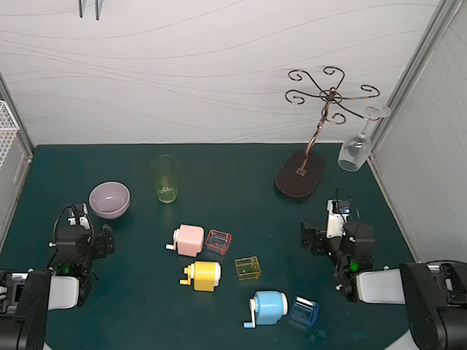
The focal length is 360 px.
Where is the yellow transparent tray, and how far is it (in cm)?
(250, 266), 96.6 cm
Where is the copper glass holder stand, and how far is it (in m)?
(302, 172), 1.144 m
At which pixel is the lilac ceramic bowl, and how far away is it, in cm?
(110, 199), 104.7 cm
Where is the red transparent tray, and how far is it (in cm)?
(219, 244), 99.5 cm
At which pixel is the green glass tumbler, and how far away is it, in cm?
(166, 176), 100.2 cm
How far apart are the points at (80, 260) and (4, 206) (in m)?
0.511
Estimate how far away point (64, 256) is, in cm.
73.7
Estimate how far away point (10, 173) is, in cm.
119.3
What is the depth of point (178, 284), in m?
0.907
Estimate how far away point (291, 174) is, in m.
1.157
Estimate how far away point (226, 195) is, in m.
1.111
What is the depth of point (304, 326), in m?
0.865
